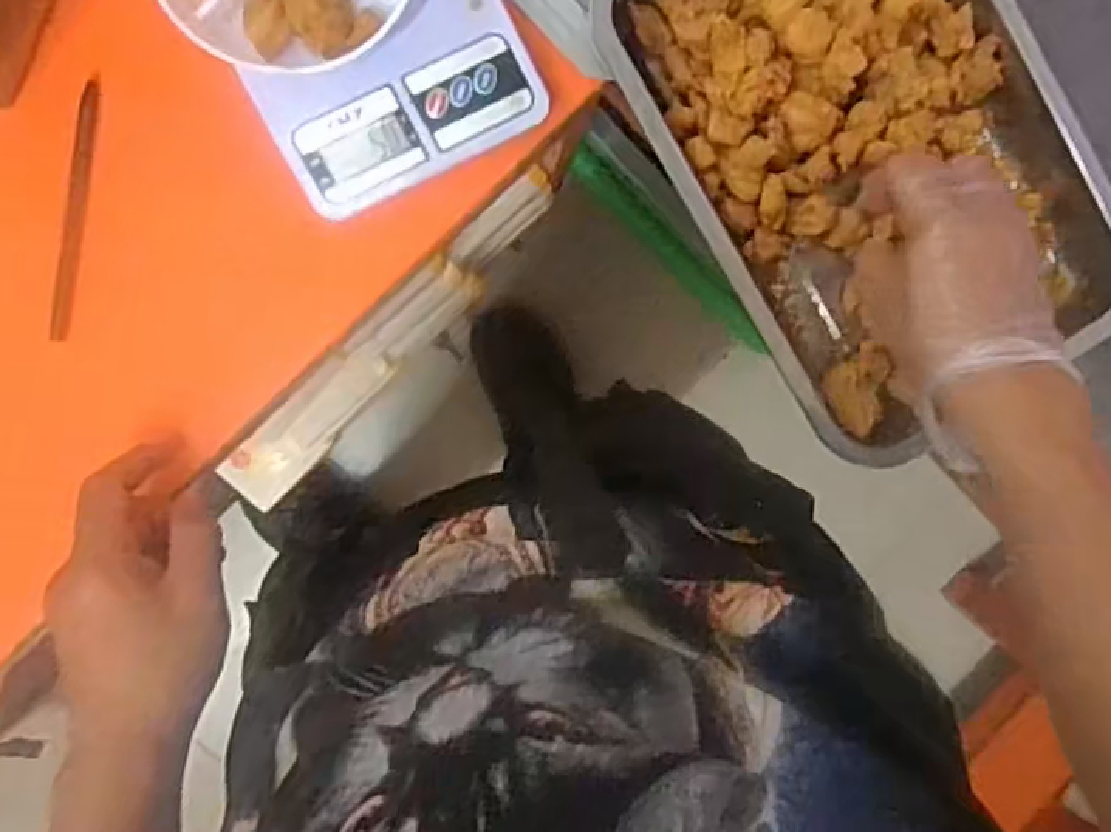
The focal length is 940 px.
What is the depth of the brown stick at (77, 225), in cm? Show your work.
Edges: (93, 77), (57, 343)
True span ≈ 14.2 cm
Apparent span = √((93 - 57)² + (343 - 77)²) = 268 px
Depth = focal length × true span / apparent span = 940 × 14.2 / 268 = 49.8 cm
